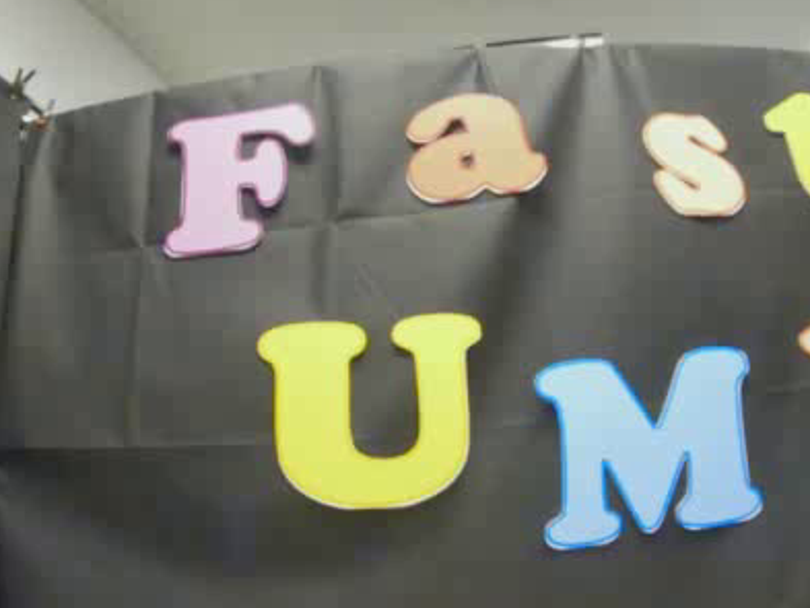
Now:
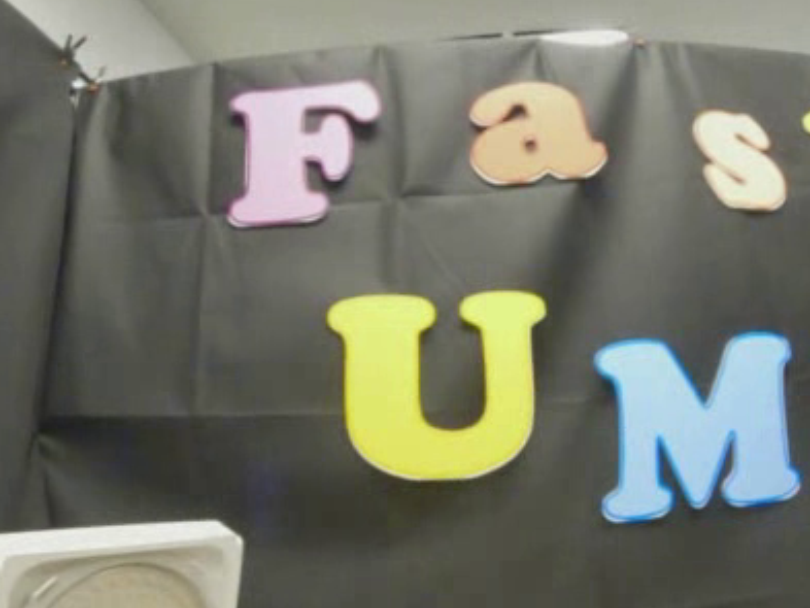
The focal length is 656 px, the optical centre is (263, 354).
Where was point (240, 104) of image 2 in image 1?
[177, 132]
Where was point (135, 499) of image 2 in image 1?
[75, 530]
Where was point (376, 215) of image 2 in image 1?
[310, 240]
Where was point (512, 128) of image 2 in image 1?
[449, 144]
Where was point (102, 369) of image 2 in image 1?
[43, 403]
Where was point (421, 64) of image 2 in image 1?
[359, 82]
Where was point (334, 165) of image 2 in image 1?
[268, 191]
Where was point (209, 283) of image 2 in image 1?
[144, 315]
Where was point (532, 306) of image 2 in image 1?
[467, 328]
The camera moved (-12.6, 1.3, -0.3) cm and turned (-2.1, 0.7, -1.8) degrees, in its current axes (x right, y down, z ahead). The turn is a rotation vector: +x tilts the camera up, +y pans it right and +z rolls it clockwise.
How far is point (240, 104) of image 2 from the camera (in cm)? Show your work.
In image 1: (177, 132)
Lens distortion: too large to triangulate
Depth by eye ≈ 130.1 cm
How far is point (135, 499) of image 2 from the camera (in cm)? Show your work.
In image 1: (75, 530)
Lens distortion: too large to triangulate
Depth by eye ≈ 106.6 cm
